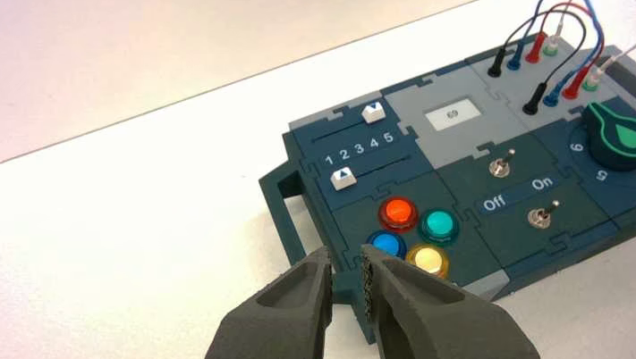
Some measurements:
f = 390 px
[request] Given the spot at pixel 235,191 and the spot at pixel 297,49, return the one farther from the camera.
[reply] the spot at pixel 297,49
[request] Given the bottom slider @ 343,179 and the spot at pixel 468,70, return the one farther from the camera.
[reply] the spot at pixel 468,70
[request] Given the spot at pixel 96,200 and the green knob @ 623,139, return the one farther from the camera.
[reply] the spot at pixel 96,200
[request] Given the spot at pixel 559,43 and the spot at pixel 139,121, return the one farther from the camera.
[reply] the spot at pixel 139,121
[request] Looking at this photo, what's the depth of the spot at pixel 509,237? (Unit: meters)
[reply] 0.300 meters
[request] Any idea how far the spot at pixel 235,191 is from the green knob @ 623,139? (Unit: meters)
[reply] 0.376 meters
[request] Measure how far the bottom slider @ 343,179 and the spot at pixel 297,49 are from each other. (Unit: meters)
[reply] 0.291 meters
